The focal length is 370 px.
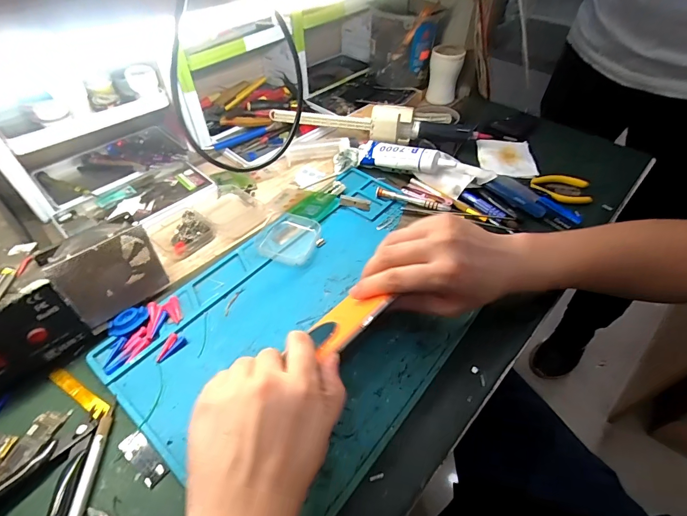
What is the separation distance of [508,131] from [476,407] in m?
0.43

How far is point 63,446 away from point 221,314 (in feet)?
0.50

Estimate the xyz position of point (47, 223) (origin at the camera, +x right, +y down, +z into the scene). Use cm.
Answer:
(-35.6, -4.2, 44.6)

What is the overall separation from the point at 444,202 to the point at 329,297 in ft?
0.64

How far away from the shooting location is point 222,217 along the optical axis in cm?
45.0

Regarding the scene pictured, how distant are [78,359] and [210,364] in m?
0.12

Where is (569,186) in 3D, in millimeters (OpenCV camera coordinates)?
(295, -93, 483)

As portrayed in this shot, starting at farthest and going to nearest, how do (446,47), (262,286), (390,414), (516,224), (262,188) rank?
(446,47) > (262,188) > (516,224) > (262,286) > (390,414)

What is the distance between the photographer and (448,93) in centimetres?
62.5

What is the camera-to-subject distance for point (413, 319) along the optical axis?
353 millimetres

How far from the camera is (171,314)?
14.02 inches

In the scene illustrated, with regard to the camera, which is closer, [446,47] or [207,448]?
[207,448]

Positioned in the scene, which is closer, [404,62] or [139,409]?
[139,409]

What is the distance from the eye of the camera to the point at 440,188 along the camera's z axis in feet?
1.57

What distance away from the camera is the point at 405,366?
32.6cm

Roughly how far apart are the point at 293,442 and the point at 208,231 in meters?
0.29

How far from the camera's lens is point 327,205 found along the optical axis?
456 mm

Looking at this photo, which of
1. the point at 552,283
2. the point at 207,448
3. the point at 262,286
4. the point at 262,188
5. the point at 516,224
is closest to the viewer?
the point at 207,448

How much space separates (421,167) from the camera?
474 millimetres

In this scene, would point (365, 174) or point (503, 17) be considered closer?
point (365, 174)

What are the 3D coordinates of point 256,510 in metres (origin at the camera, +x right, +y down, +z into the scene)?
(-0.045, 0.129, 0.190)

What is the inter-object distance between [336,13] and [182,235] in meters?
0.50

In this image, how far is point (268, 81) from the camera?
67.4 centimetres
